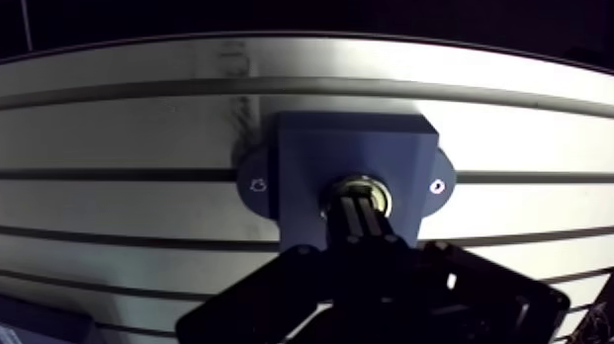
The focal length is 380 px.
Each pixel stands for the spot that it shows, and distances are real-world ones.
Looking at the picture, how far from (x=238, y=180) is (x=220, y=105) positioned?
0.040 metres

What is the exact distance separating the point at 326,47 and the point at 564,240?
0.230 meters

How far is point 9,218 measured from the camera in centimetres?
21.3

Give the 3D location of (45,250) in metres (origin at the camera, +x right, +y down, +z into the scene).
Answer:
(-0.193, 0.058, 0.228)

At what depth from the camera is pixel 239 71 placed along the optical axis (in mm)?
175

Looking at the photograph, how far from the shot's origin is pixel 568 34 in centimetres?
16.9

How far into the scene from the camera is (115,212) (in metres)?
0.212

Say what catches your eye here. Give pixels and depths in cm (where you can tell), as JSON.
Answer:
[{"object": "blue housing block", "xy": [354, 149], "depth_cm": 17.2}, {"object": "metal bearing ring", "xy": [378, 198]}]

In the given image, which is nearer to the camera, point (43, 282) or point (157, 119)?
point (157, 119)

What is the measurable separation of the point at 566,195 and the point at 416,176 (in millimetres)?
134

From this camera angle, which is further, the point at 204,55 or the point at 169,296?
the point at 169,296

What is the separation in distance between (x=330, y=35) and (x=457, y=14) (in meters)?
0.065

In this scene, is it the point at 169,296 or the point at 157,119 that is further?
the point at 169,296

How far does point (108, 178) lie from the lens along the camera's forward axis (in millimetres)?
203

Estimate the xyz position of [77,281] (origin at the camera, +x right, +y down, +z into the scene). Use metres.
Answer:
(-0.174, 0.084, 0.242)

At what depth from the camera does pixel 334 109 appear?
0.185 metres

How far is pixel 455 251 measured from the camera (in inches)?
5.04

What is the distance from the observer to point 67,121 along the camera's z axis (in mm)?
182
